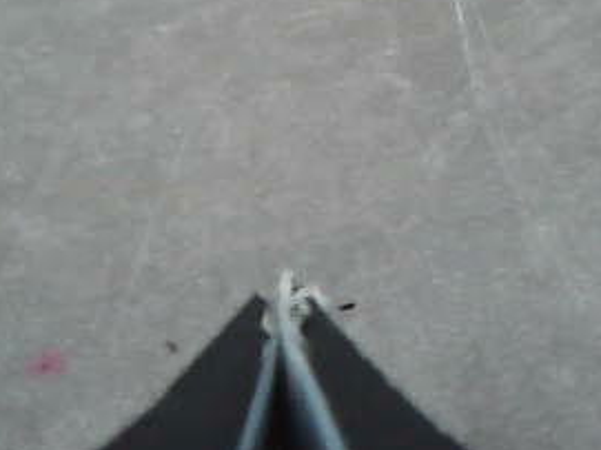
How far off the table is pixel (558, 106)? Approximately 0 mm
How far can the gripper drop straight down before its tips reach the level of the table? Approximately 123 mm
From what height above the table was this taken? Approximately 217 mm
